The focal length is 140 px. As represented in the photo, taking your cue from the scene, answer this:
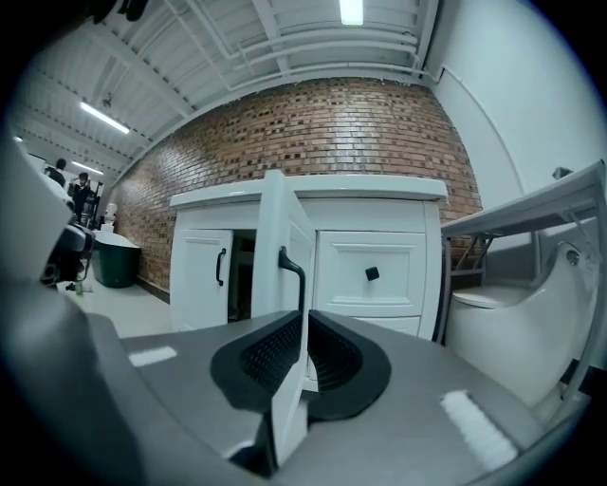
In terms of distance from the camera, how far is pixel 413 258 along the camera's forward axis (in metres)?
0.301

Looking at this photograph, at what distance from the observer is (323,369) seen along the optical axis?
0.077 metres

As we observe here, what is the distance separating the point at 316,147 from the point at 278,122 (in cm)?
49.3

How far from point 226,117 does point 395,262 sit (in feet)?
6.867

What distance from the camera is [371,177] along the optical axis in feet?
1.062

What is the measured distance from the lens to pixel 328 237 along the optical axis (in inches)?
14.10

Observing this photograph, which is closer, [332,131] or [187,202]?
[187,202]

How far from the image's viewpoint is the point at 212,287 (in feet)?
1.391

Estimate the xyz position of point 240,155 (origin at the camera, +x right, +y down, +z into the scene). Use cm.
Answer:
(-55.8, -74.0, 107.1)

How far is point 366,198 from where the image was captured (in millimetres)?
351

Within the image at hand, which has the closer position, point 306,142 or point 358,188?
point 358,188

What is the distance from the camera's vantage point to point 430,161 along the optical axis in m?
0.710

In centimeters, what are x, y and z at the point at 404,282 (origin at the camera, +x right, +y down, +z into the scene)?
(24.1, 10.1, 30.1)

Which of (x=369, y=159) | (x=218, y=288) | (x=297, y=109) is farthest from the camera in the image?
(x=297, y=109)

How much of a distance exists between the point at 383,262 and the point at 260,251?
1.012ft

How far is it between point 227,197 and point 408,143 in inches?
45.76

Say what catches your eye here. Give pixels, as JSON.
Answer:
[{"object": "handle", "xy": [302, 286]}]

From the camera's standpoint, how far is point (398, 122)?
2.598ft
